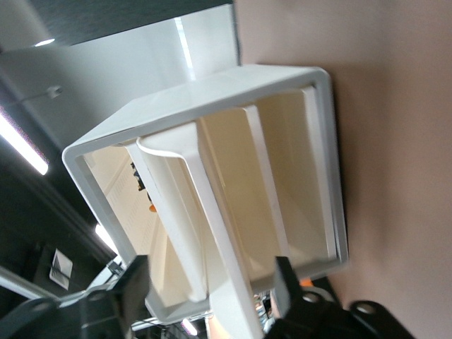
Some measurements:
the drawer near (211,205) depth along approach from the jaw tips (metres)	0.079
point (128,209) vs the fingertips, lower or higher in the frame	higher
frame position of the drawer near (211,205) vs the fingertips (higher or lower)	higher
